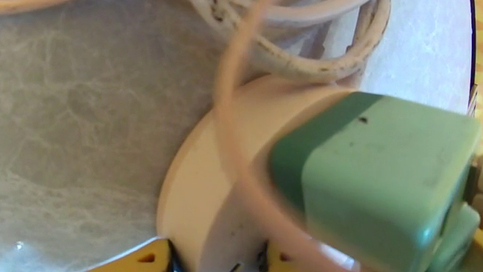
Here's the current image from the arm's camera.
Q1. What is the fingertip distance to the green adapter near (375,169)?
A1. 57 mm from the fingertips.

